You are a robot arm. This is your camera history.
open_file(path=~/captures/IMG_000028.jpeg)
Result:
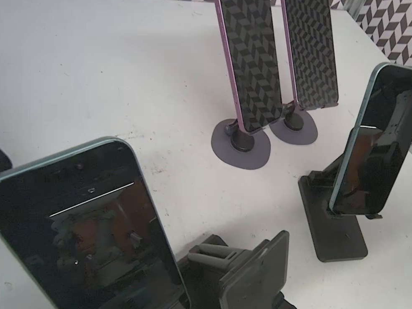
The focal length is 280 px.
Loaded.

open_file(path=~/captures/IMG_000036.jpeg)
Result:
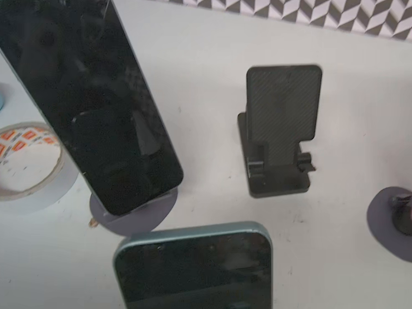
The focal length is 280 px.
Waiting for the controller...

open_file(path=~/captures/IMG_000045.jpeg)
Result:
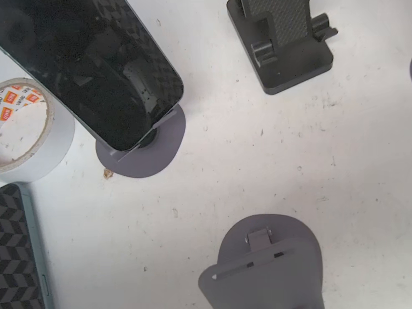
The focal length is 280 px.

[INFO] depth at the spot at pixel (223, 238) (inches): 8.8
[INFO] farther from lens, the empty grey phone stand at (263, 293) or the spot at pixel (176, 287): spot at pixel (176, 287)
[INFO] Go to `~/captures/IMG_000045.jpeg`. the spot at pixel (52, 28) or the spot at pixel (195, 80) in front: spot at pixel (52, 28)
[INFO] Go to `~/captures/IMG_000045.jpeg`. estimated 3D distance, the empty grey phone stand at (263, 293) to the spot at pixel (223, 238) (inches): 3.5
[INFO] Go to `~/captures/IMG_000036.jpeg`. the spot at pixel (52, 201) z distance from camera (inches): 12.7
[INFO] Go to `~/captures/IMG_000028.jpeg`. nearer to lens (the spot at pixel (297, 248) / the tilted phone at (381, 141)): tilted phone at (381, 141)
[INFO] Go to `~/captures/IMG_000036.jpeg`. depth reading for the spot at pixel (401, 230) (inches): 10.4
